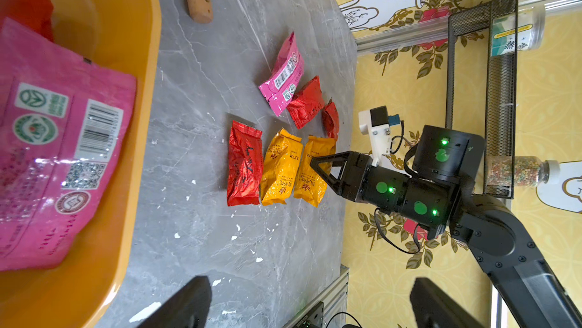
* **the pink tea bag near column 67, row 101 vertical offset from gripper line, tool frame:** Up: 7 cm
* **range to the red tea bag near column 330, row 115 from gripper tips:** 43 cm
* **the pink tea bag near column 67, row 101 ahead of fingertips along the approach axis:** 6 cm
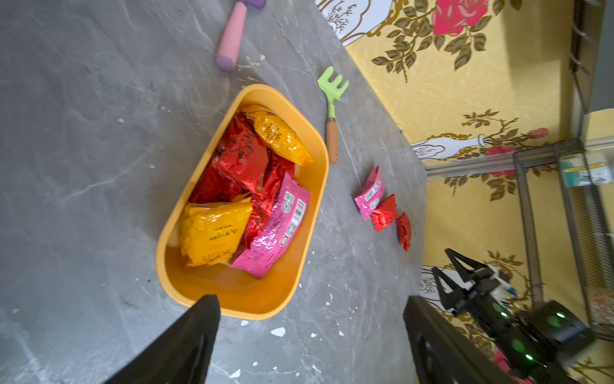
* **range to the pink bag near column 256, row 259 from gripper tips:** 20 cm
